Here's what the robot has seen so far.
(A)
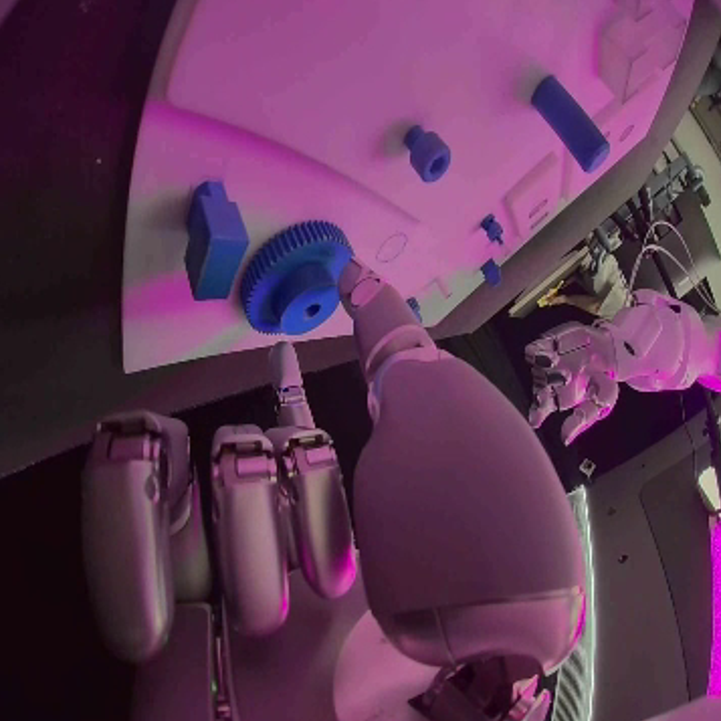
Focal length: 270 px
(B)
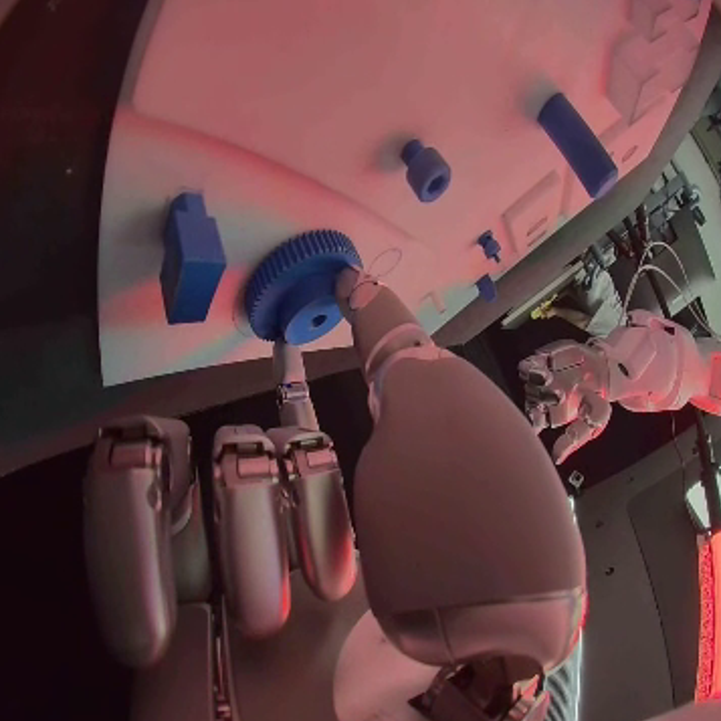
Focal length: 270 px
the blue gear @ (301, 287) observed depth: 120 millimeters
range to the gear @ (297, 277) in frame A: 118 millimeters
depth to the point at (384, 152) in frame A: 89 millimeters
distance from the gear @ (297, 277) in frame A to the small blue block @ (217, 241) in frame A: 54 millimeters
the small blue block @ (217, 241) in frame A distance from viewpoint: 66 millimeters
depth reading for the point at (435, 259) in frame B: 196 millimeters
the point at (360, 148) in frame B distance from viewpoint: 74 millimeters
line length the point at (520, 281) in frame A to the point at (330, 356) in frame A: 447 millimeters
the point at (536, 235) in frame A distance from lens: 315 millimeters
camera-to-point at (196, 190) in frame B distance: 68 millimeters
